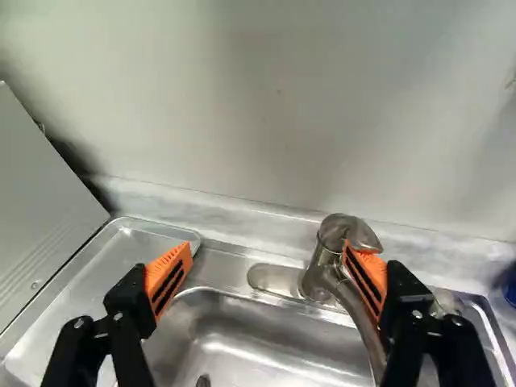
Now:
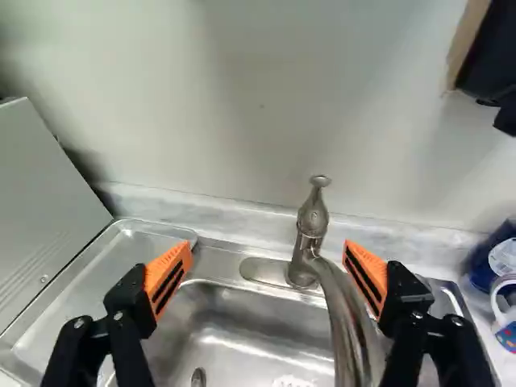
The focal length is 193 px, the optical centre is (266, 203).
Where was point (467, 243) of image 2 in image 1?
[505, 255]
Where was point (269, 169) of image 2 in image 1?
[284, 167]
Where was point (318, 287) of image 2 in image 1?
[335, 303]
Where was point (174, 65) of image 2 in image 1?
[172, 39]
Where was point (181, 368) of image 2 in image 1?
[184, 374]
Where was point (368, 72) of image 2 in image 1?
[421, 49]
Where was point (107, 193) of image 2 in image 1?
[102, 187]
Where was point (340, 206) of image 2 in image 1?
[362, 210]
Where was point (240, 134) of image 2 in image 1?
[251, 125]
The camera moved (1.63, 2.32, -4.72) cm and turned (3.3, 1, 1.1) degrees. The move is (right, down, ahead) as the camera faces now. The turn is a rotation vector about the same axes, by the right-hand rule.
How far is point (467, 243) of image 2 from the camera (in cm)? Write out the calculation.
Match in image 1: (505, 255)
Lens distortion: too large to triangulate
Depth by eye ≈ 35.1 cm
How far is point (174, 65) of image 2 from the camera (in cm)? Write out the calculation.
Match in image 1: (172, 39)
Lens distortion: small
Corrected for the turn = (172, 39) rotated by (-3.3, -1, -1.1) degrees = (169, 58)
Disparity in y = 58 − 65 = -7 px, too small to triangulate
Depth by eye ≈ 28.1 cm
